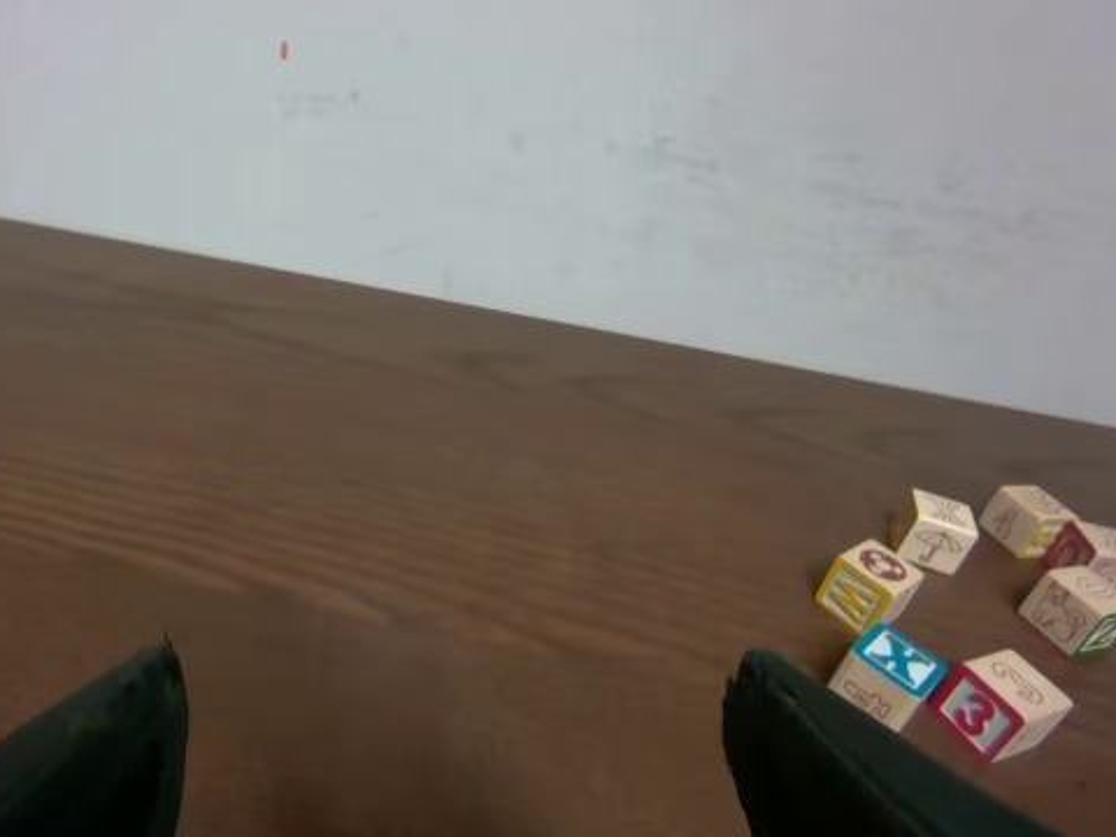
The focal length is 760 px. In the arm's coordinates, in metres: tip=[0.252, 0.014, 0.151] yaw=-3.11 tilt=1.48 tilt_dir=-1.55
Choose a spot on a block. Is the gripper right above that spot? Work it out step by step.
Block: at (998, 700)
Going straight down, the gripper lands: below the picture
Offset right in the picture ≈ 0.237 m
Offset up in the picture ≈ 0.132 m
Picture right, in the arm's axes = (cos(yaw), sin(yaw)) = (cos(-3.11), sin(-3.11)) = (-1.000, -0.032)
Picture up, in the arm's axes = (-sin(yaw), cos(yaw)) = (0.032, -1.000)
Move = offset right * picture right + offset up * picture up = 0.237 * (-1.000, -0.032) + 0.132 * (0.032, -1.000) = (-0.233, -0.140) m
New position = tip + move = (0.252, 0.014) + (-0.233, -0.140) = (0.019, -0.126) m
Distance to move = sqrt((-0.233)^2 + (-0.140)^2) = 0.272 m
Lined up (within 0.02 m)? 0.272 >= 0.02, so no
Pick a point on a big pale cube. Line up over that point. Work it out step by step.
Big pale cube: at (868, 584)
Going straight down, the gripper lands: below the picture
Offset right in the picture ≈ 0.213 m
Offset up in the picture ≈ 0.194 m
Picture right, in the arm's axes = (cos(yaw), sin(yaw)) = (cos(-3.11), sin(-3.11)) = (-1.000, -0.032)
Picture up, in the arm's axes = (-sin(yaw), cos(yaw)) = (0.032, -1.000)
Move = offset right * picture right + offset up * picture up = 0.213 * (-1.000, -0.032) + 0.194 * (0.032, -1.000) = (-0.207, -0.201) m
New position = tip + move = (0.252, 0.014) + (-0.207, -0.201) = (0.045, -0.187) m
Distance to move = sqrt((-0.207)^2 + (-0.201)^2) = 0.289 m
Lined up before moving (within 0.02 m)? 0.289 >= 0.02, so no
